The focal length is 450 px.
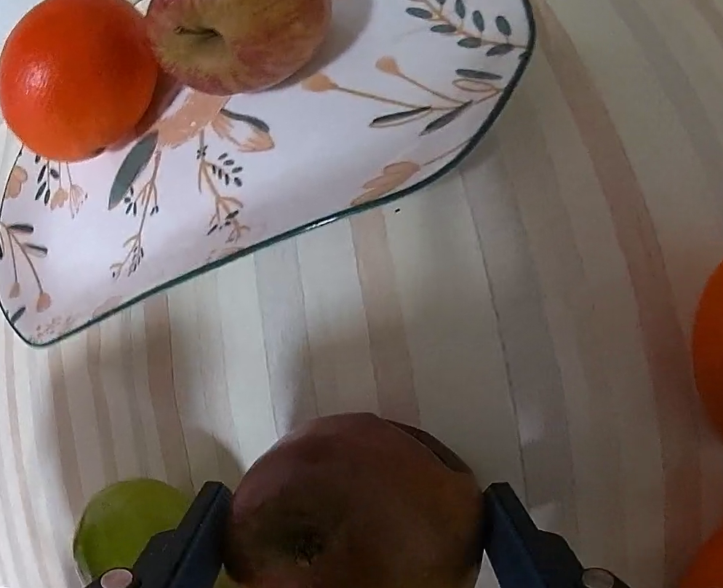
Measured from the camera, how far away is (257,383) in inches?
6.04

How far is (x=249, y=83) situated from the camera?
5.71 inches

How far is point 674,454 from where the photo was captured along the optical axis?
105mm

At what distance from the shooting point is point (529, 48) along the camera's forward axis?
0.368 feet

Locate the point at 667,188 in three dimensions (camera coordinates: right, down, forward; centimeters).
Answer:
(9.8, -3.9, 12.0)

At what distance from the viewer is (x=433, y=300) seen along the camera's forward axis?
0.453ft

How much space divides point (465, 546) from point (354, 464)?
32 millimetres

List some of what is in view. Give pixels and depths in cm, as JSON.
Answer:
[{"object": "dark red apple", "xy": [356, 533], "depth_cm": 8.1}, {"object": "floral plate", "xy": [286, 120], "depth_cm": 16.1}]

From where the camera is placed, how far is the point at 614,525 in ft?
0.349

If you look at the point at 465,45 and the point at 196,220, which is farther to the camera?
the point at 196,220

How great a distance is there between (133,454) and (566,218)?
192 millimetres

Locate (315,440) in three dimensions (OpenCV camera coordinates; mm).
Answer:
(-11, 33, 99)

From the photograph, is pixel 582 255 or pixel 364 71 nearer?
pixel 582 255

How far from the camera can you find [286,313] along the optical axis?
15.4 cm

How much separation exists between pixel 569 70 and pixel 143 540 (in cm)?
21.4

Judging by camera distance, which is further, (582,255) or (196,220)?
(196,220)

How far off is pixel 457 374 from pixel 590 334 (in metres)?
0.043

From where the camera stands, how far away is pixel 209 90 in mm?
147
